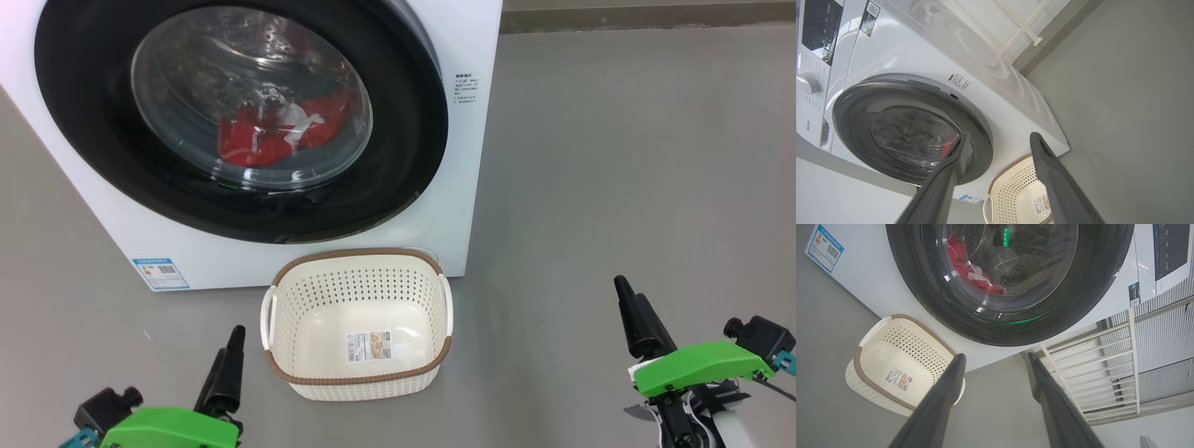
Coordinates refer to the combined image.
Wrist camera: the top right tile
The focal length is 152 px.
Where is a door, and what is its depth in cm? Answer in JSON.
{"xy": [858, 102], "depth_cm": 36.7}
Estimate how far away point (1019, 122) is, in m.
0.47
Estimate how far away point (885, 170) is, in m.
0.57
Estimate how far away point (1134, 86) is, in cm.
50.9
